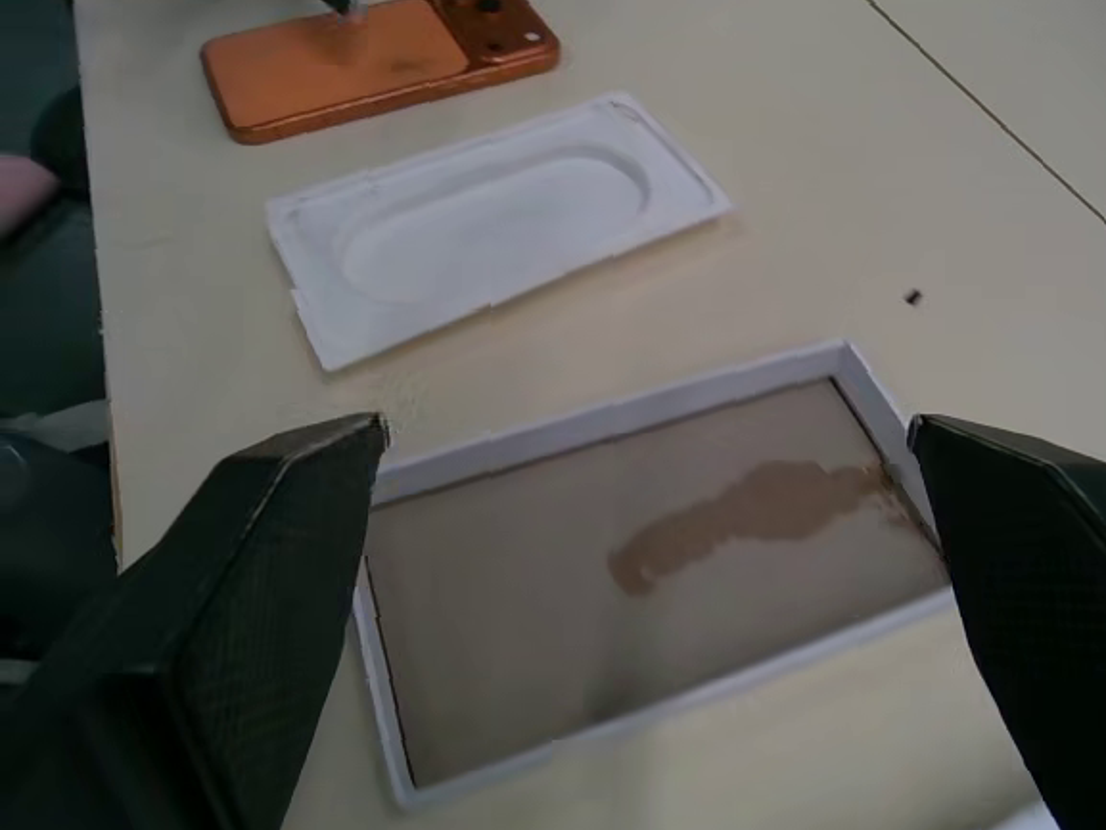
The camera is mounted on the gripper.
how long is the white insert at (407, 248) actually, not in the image 178 millimetres.
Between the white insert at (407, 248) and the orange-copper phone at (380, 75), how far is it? 99 millimetres.
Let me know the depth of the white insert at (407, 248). 307 millimetres.
